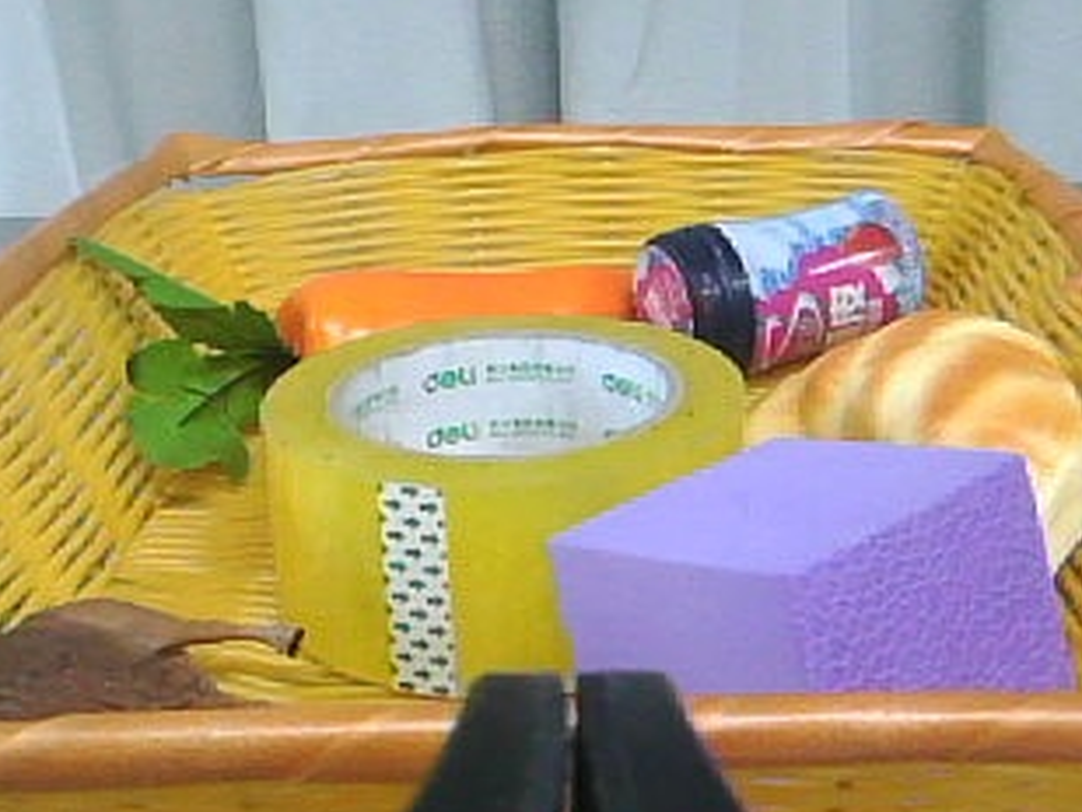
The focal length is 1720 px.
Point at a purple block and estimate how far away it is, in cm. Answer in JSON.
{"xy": [796, 568], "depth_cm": 25.0}
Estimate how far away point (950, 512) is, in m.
0.27
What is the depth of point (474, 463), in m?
0.35
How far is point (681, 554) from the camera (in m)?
0.27
